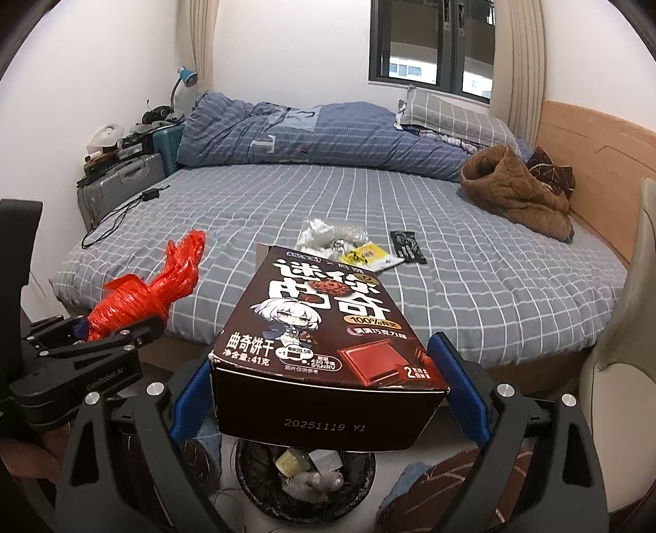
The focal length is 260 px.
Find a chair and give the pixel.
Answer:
[626, 371]

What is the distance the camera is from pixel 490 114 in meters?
1.13

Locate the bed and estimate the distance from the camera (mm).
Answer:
(472, 288), 423 mm

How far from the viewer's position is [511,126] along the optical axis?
1099 millimetres

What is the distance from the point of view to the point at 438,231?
1.984ft

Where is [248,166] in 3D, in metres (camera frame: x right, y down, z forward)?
(-0.382, -0.476, 1.119)

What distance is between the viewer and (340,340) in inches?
4.12

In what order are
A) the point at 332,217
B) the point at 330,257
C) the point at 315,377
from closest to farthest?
the point at 315,377, the point at 330,257, the point at 332,217

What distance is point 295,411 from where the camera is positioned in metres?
0.08

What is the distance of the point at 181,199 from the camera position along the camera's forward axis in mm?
771

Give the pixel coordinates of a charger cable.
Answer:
(115, 217)

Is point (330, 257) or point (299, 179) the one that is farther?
point (299, 179)

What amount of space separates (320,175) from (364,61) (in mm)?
846

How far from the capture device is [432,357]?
0.10 m

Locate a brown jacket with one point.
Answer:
(514, 192)

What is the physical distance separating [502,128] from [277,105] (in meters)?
1.21

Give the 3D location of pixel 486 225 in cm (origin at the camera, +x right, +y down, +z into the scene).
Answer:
(46.5, -12.2, 64.5)

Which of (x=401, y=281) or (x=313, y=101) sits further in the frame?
(x=313, y=101)

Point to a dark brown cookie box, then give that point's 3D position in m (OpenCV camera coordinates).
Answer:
[327,329], at (0.000, 0.028, 0.111)

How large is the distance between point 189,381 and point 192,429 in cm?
1.8

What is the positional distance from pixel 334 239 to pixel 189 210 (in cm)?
48.0

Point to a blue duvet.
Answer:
[306, 134]

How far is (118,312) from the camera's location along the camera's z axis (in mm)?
139
